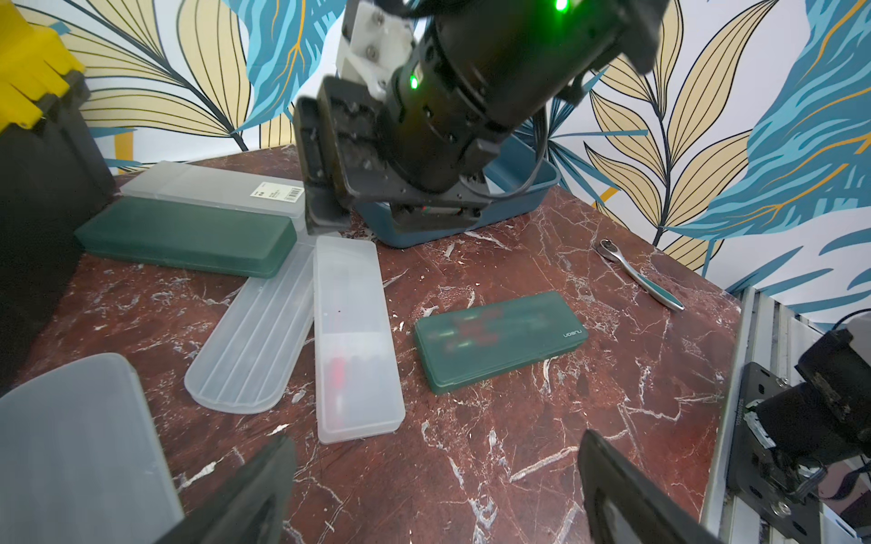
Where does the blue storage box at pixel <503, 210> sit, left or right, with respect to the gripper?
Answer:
right
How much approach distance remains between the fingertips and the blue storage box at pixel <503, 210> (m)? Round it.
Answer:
0.42 meters
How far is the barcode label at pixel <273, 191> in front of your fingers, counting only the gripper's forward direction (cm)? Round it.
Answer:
32 centimeters
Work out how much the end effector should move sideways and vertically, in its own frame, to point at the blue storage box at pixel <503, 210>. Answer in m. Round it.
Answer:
0.11 meters right, then 0.05 meters down
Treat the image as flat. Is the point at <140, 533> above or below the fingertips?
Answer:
below
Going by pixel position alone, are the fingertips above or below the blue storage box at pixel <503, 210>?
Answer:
below
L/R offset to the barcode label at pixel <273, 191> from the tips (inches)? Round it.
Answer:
8 inches left
